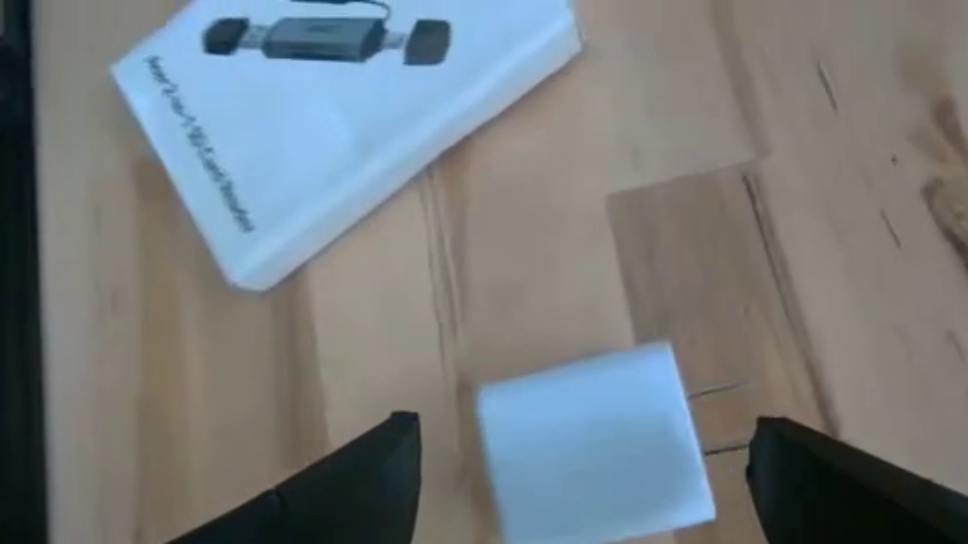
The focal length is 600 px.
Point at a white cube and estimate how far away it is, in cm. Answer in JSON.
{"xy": [590, 475], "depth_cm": 12.3}
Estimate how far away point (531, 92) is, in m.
0.165
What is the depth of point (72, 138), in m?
0.195
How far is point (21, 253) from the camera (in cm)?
19.2
